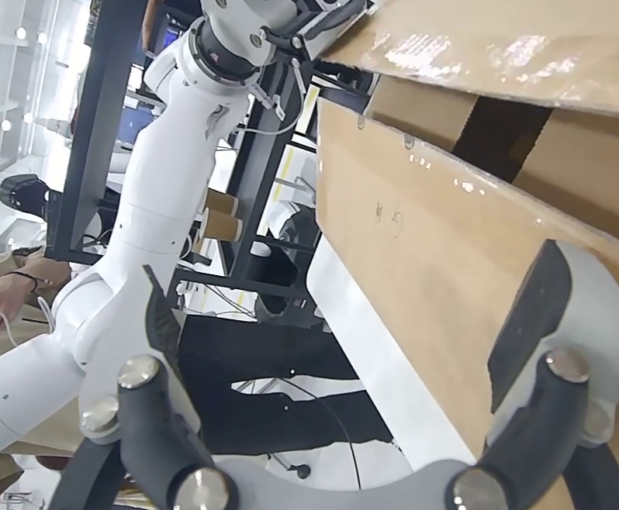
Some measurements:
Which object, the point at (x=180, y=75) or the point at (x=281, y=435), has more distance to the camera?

point at (x=281, y=435)

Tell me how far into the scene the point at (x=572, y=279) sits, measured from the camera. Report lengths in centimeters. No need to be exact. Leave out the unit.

8

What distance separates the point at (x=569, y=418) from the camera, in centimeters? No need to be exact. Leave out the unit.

6

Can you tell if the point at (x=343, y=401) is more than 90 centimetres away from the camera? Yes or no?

yes

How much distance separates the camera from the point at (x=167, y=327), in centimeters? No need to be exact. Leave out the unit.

10

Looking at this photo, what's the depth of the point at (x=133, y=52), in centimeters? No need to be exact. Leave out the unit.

85

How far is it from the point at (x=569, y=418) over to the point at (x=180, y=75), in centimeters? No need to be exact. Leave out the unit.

42

